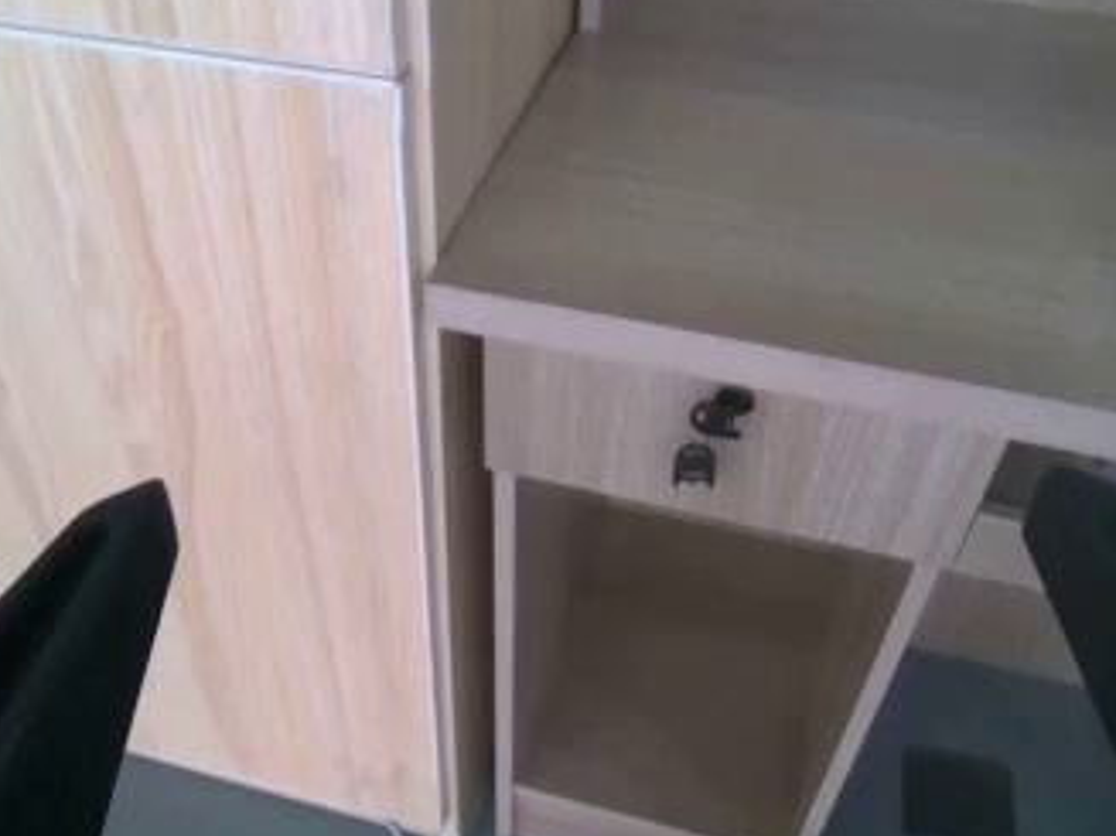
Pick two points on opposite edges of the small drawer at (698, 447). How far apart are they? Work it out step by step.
Real span ≈ 26.1 cm
Endpoints: (485, 404), (977, 504)
Span in the image = sqrt((977 - 485)^2 + (504 - 404)^2) = 502 px
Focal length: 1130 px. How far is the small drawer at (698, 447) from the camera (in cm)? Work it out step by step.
Depth = focal length * real span / span in the image = 1130 * 26.1 / 502 = 58.8 cm
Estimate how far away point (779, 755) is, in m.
0.96
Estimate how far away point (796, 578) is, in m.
1.07
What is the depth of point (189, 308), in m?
0.62
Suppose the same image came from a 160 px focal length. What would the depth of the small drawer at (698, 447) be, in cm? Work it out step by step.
Depth = focal length * real span / span in the image = 160 * 26.1 / 502 = 8.3 cm
